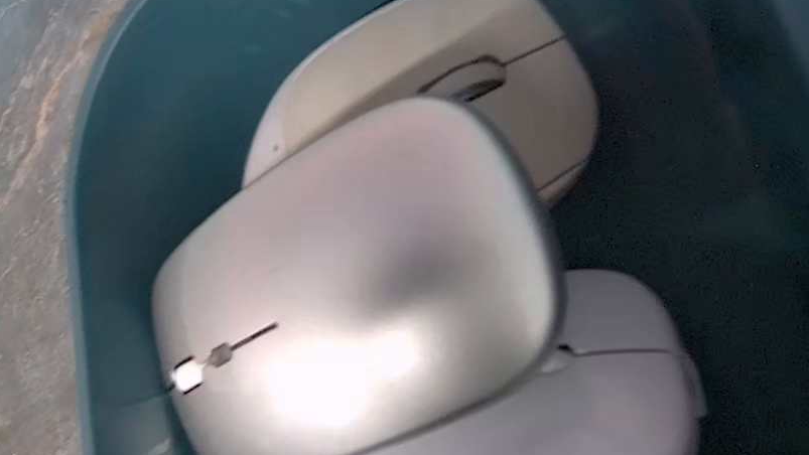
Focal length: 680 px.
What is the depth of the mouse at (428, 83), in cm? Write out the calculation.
Physical size ~ 7.1 cm
Edge pixels: (288, 75), (595, 93)
Size in pixels = sqrt((595 - 288)**2 + (93 - 75)**2) = 308 px
Distance = focal length * physical size / size in pixels = 680 * 7.1 / 308 = 15.7 cm
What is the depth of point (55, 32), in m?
0.333
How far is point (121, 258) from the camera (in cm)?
18.4
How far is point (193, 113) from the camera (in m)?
0.195
